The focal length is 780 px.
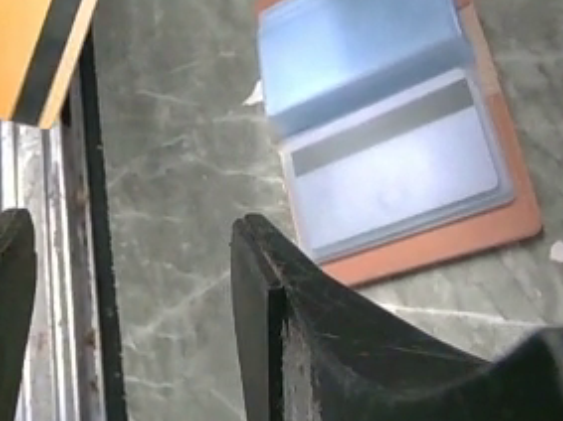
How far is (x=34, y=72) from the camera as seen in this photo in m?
0.21

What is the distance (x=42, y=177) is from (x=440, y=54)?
26.3 centimetres

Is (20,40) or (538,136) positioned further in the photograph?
(538,136)

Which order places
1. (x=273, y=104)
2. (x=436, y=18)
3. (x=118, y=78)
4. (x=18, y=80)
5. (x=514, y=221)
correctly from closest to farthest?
(x=18, y=80)
(x=514, y=221)
(x=436, y=18)
(x=273, y=104)
(x=118, y=78)

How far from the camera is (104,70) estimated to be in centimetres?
46.7

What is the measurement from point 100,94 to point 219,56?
0.09m

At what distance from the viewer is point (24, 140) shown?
0.50 m

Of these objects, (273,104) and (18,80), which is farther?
(273,104)

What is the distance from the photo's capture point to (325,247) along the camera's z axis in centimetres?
34.7

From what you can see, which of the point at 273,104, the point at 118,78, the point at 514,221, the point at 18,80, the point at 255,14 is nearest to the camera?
the point at 18,80

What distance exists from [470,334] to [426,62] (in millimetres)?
111

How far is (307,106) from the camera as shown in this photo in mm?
362

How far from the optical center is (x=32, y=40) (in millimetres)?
212

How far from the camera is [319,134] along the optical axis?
360 millimetres

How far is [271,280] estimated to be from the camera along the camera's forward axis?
0.360 ft

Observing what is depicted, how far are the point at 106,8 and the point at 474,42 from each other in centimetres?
24.5

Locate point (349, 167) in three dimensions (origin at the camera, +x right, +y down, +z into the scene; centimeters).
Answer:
(2.8, -1.9, 34.8)

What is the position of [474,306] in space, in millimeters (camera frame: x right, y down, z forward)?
(72, 36, 319)

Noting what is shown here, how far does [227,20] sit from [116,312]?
0.17 metres

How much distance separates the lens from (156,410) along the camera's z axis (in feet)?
1.30

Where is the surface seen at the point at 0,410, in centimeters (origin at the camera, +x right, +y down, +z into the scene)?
(-4.2, 3.0, 11.5)

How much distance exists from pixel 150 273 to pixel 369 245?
132 mm

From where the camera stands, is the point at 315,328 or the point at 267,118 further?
the point at 267,118
